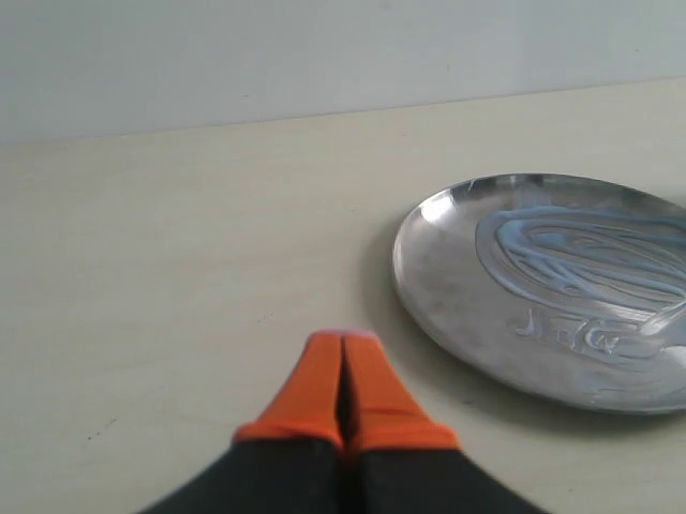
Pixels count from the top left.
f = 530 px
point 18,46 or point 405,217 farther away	point 18,46
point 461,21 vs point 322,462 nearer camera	point 322,462
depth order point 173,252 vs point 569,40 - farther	point 569,40
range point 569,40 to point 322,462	27 inches
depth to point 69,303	15 inches
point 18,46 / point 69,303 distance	13 inches
